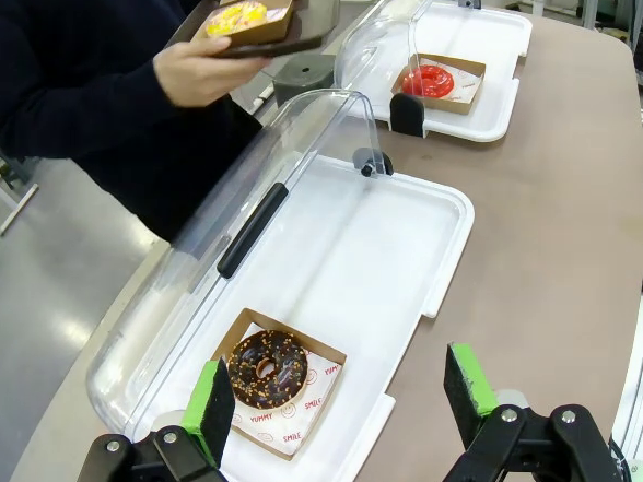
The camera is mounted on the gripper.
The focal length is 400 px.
What's the camera depth reading for the surface at x=59, y=198? [inches] Answer: 90.5 inches
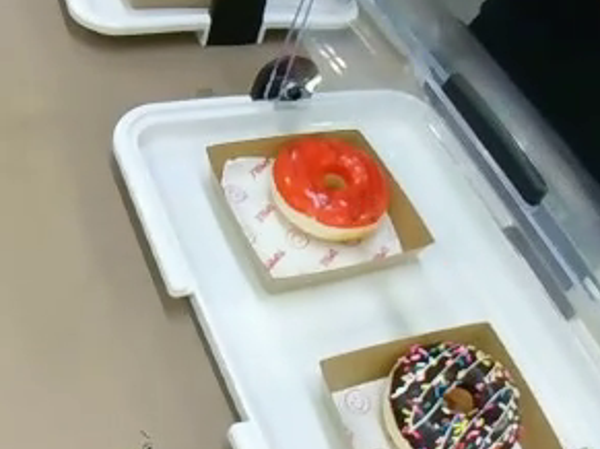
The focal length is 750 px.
What's the camera depth reading for the surface at x=489, y=132? [inches] Answer: 15.3 inches
